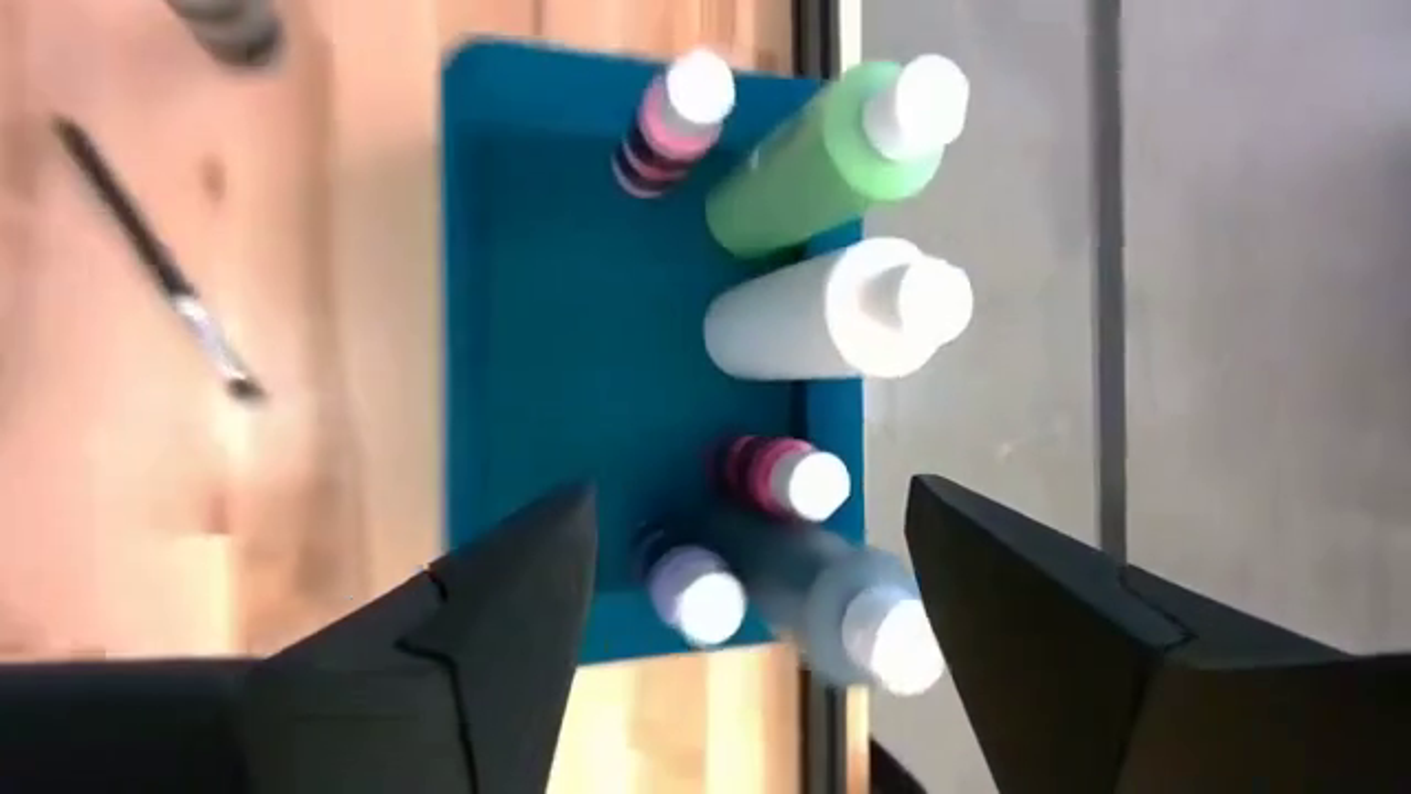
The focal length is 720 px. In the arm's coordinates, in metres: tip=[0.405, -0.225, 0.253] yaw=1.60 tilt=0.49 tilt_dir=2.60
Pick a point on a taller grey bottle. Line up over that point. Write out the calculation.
Taller grey bottle: at (849, 607)
Where the gripper would land: (576, 453)
Error right in the picture: about 0.071 m
Error up in the picture: about -0.045 m
Picture right, in the arm's axes = (cos(yaw), sin(yaw)) = (cos(1.60), sin(1.60)) = (-0.029, 1.000)
Picture up, in the arm's axes = (-sin(yaw), cos(yaw)) = (-1.000, -0.029)
Move = error right * picture right + error up * picture up = 0.071 * (-0.029, 1.000) + (-0.045) * (-1.000, -0.029) = (0.043, 0.072) m
Goal = tip + move = (0.405, -0.225) + (0.043, 0.072) = (0.448, -0.153) m
Distance to move = sqrt(0.043^2 + 0.072^2) = 0.084 m
Already lined up (within 0.02 m)? 0.084 >= 0.02, so no
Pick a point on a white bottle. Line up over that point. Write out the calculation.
White bottle: at (834, 314)
Where the gripper would land: (576, 453)
Error right in the picture: about 0.073 m
Error up in the picture: about 0.053 m
Picture right, in the arm's axes = (cos(yaw), sin(yaw)) = (cos(1.60), sin(1.60)) = (-0.029, 1.000)
Picture up, in the arm's axes = (-sin(yaw), cos(yaw)) = (-1.000, -0.029)
Move = error right * picture right + error up * picture up = 0.073 * (-0.029, 1.000) + 0.053 * (-1.000, -0.029) = (-0.055, 0.071) m
Goal = tip + move = (0.405, -0.225) + (-0.055, 0.071) = (0.350, -0.154) m
Distance to move = sqrt((-0.055)^2 + 0.071^2) = 0.090 m
Already lined up (within 0.02 m)? 0.090 >= 0.02, so no
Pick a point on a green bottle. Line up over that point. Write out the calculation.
Green bottle: at (834, 162)
Where the gripper would land: (576, 453)
Error right in the picture: about 0.073 m
Error up in the picture: about 0.107 m
Picture right, in the arm's axes = (cos(yaw), sin(yaw)) = (cos(1.60), sin(1.60)) = (-0.029, 1.000)
Picture up, in the arm's axes = (-sin(yaw), cos(yaw)) = (-1.000, -0.029)
Move = error right * picture right + error up * picture up = 0.073 * (-0.029, 1.000) + 0.107 * (-1.000, -0.029) = (-0.109, 0.070) m
Goal = tip + move = (0.405, -0.225) + (-0.109, 0.070) = (0.296, -0.155) m
Distance to move = sqrt((-0.109)^2 + 0.070^2) = 0.130 m
Already lined up (within 0.02 m)? 0.130 >= 0.02, so no
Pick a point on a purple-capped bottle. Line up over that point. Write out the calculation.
Purple-capped bottle: at (695, 594)
Where the gripper would land: (576, 453)
Error right in the picture: about 0.035 m
Error up in the picture: about -0.050 m
Picture right, in the arm's axes = (cos(yaw), sin(yaw)) = (cos(1.60), sin(1.60)) = (-0.029, 1.000)
Picture up, in the arm's axes = (-sin(yaw), cos(yaw)) = (-1.000, -0.029)
Move = error right * picture right + error up * picture up = 0.035 * (-0.029, 1.000) + (-0.050) * (-1.000, -0.029) = (0.049, 0.036) m
Goal = tip + move = (0.405, -0.225) + (0.049, 0.036) = (0.454, -0.189) m
Distance to move = sqrt(0.049^2 + 0.036^2) = 0.061 m
Already lined up (within 0.02 m)? 0.061 >= 0.02, so no
